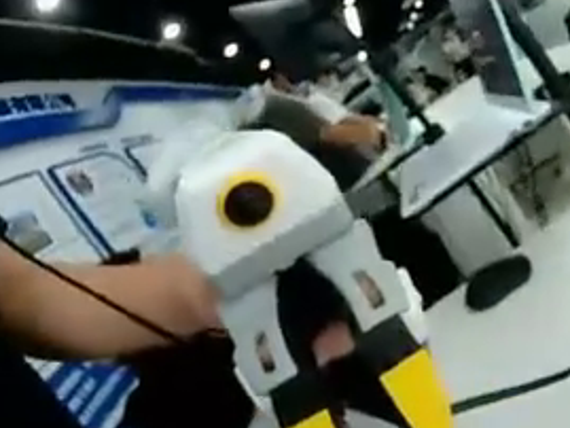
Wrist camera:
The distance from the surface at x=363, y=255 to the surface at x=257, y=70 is 4082 mm.
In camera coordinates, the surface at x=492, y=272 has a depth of 532 mm.
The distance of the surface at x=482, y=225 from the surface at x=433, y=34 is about 3410 mm.
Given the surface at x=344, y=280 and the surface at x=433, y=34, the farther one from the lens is the surface at x=433, y=34.
